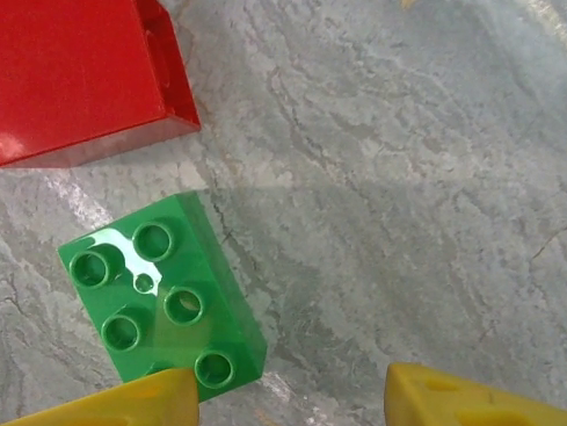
measured depth of the red brick at x=65, y=59 (meters) = 0.088
the red brick at x=65, y=59 to the green brick at x=164, y=303 dist (meters) = 0.055
estimated depth of the green brick at x=164, y=303 (meters) = 0.103
the spot at x=188, y=301 distance to camera (meters) = 0.104
the spot at x=94, y=208 distance from lens (meters) = 0.123
spatial distance the spot at x=462, y=298 to the spot at x=179, y=287 (meters) = 0.075
